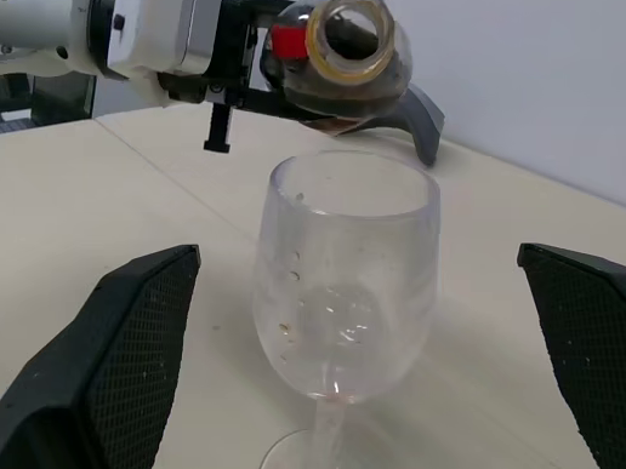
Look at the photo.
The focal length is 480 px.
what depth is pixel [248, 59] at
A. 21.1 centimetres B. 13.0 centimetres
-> A
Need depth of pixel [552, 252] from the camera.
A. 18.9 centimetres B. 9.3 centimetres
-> B
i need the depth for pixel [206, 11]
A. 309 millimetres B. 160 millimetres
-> B
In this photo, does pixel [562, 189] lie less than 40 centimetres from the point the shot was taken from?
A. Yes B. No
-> B
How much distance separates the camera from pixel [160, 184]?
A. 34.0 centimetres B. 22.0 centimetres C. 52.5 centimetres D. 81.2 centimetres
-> C
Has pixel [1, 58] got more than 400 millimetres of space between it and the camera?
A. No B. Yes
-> A
